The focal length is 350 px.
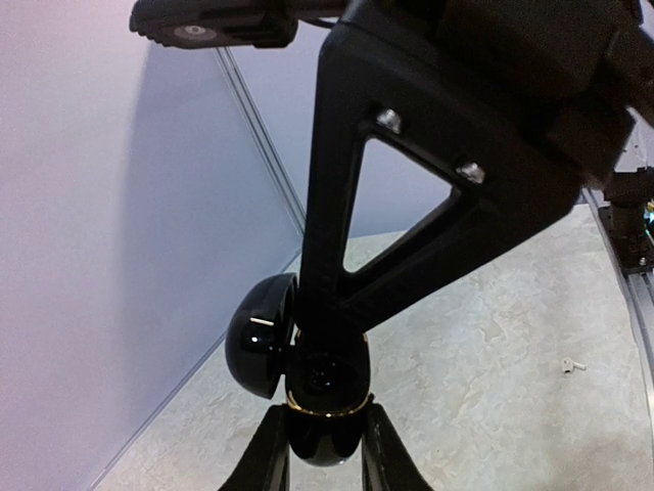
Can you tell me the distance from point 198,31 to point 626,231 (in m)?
0.600

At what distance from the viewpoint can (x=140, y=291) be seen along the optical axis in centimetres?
58.4

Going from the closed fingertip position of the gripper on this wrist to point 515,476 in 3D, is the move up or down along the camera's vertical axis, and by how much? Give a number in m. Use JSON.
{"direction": "down", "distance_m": 0.167}

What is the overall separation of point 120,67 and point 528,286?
2.796 feet

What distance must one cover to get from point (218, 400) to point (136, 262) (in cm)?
29.2

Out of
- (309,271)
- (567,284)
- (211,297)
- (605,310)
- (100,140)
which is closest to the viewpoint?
(309,271)

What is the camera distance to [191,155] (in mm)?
718

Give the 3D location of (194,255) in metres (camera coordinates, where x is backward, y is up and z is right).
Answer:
(-0.698, -0.030, -0.272)

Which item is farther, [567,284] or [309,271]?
[567,284]

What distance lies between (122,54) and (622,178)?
36.32 inches

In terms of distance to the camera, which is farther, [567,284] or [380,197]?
[380,197]

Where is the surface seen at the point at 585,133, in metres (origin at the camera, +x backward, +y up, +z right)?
(-0.049, 0.020, 0.048)

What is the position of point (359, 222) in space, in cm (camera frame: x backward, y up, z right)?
(-90.9, 4.9, 9.2)

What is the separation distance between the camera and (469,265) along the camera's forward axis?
7.3cm

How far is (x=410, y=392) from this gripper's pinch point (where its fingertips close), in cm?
34.6

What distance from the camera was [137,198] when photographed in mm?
600

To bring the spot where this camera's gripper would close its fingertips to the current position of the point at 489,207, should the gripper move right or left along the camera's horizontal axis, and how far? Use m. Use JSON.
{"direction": "right", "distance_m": 0.032}

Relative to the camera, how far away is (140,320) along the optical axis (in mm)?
573

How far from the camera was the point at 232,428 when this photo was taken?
17.62 inches

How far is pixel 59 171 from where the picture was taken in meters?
0.472

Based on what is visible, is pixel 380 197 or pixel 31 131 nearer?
pixel 31 131

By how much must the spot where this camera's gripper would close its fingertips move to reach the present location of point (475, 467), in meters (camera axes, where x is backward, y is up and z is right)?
(-0.175, -0.169, 0.148)

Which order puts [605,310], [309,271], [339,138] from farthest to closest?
[605,310]
[309,271]
[339,138]

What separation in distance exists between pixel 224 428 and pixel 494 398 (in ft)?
1.227

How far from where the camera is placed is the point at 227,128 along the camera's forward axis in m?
0.818

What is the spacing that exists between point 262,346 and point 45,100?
663mm

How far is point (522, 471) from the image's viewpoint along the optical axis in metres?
0.240
